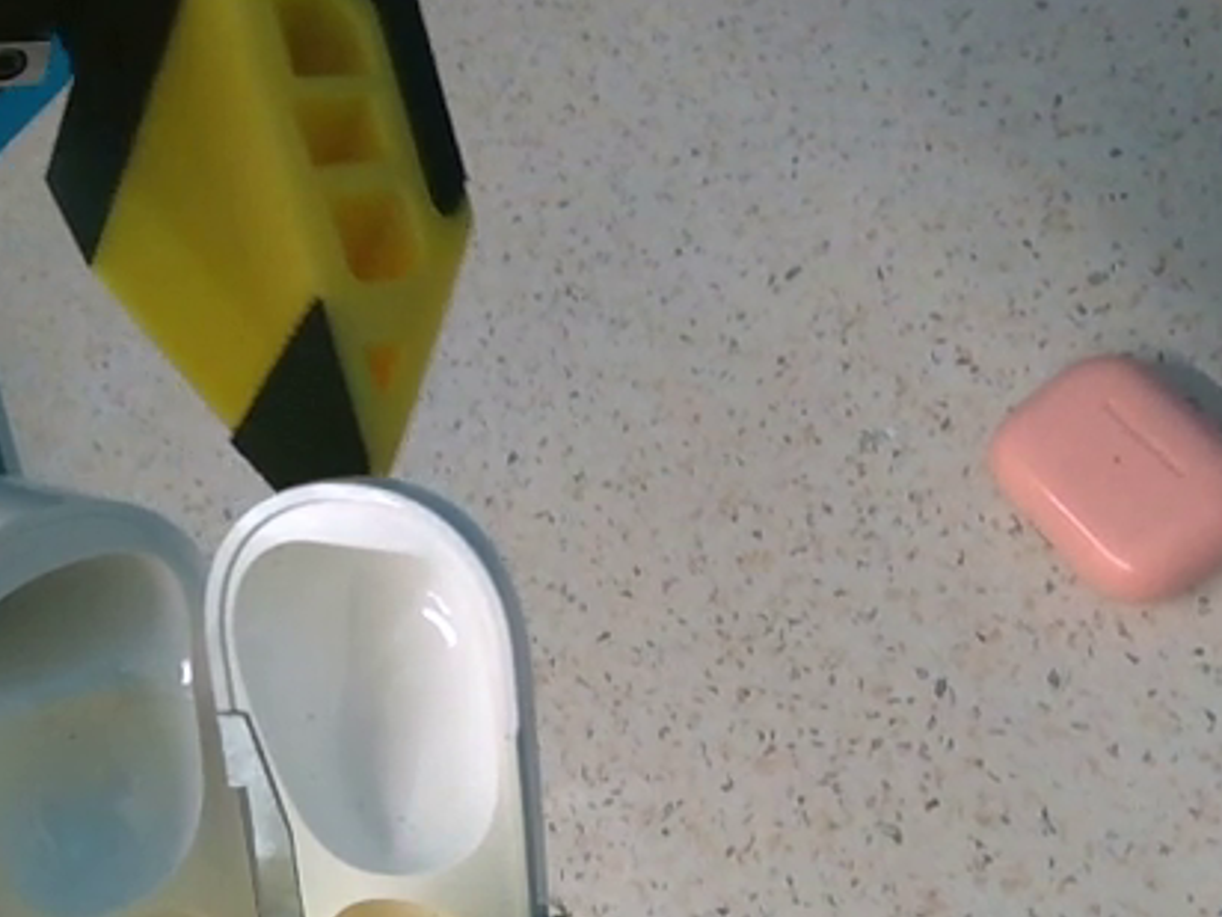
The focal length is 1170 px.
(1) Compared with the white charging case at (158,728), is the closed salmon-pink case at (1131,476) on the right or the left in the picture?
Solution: Right
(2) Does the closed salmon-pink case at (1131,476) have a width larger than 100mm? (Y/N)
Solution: N
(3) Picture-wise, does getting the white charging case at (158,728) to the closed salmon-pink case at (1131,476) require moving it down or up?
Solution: Up
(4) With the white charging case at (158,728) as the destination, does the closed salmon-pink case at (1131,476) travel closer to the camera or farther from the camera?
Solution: Closer
